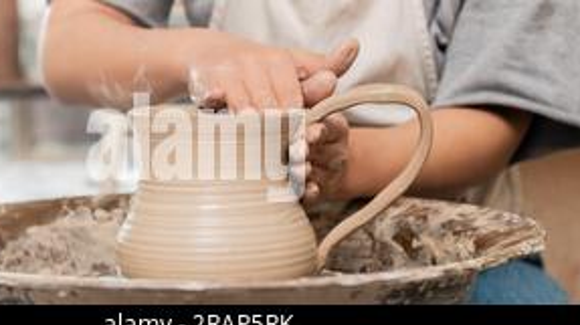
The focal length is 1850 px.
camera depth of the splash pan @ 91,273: 137 cm.
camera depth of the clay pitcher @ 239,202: 122 cm.
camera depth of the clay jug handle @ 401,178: 126 cm.
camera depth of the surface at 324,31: 161 cm.
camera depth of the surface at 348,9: 160 cm.
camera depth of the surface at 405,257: 135 cm.
